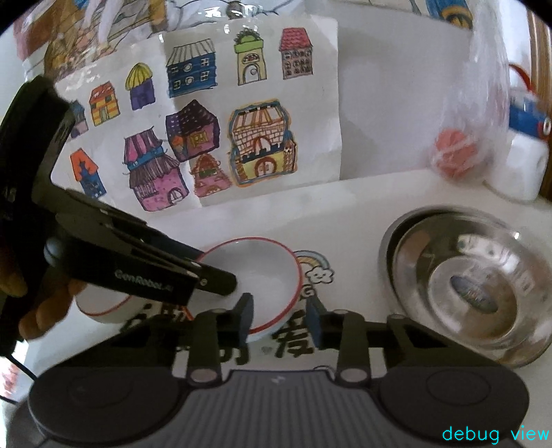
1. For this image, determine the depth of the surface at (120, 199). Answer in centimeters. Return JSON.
{"answer_cm": 30.2}
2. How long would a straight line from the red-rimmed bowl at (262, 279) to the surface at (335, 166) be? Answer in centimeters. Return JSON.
{"answer_cm": 20.0}
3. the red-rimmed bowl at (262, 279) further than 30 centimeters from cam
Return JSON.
{"answer": false}
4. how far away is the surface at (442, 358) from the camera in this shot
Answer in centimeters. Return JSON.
{"answer_cm": 5.5}
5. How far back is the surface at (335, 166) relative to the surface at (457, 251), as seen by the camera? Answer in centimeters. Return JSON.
{"answer_cm": 13.1}
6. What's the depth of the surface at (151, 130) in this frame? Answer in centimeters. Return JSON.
{"answer_cm": 25.5}
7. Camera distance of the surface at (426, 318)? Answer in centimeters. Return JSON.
{"answer_cm": 14.5}
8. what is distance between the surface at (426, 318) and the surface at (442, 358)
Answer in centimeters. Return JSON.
{"answer_cm": 10.6}
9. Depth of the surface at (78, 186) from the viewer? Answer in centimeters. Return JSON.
{"answer_cm": 27.4}
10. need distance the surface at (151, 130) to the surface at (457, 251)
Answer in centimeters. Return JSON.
{"answer_cm": 34.7}
